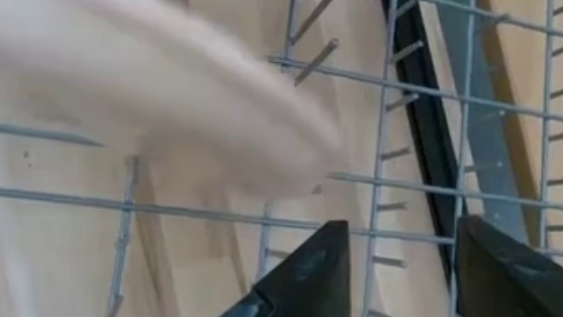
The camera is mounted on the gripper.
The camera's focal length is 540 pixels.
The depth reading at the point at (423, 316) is 37.5 centimetres.
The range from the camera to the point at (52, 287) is 33.4 centimetres.
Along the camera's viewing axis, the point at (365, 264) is 37.0 centimetres out.
